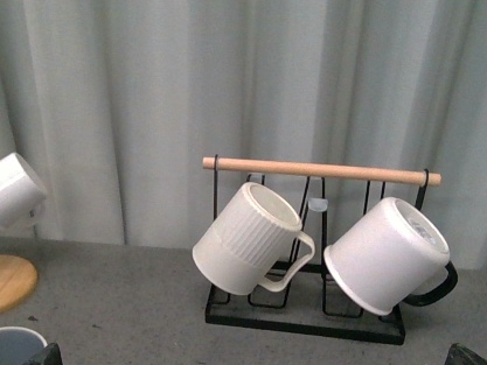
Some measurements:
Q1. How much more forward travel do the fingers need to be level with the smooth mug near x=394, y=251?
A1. Close to 29.9 centimetres.

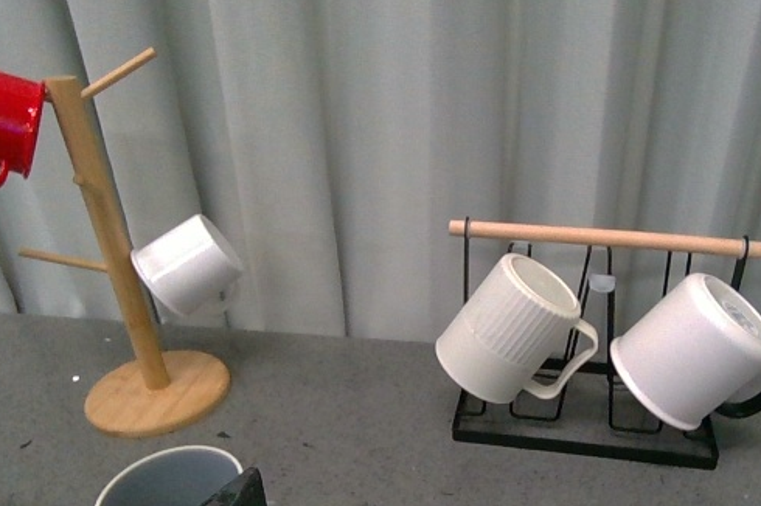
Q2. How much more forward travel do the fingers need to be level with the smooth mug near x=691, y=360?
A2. Close to 30.1 centimetres.

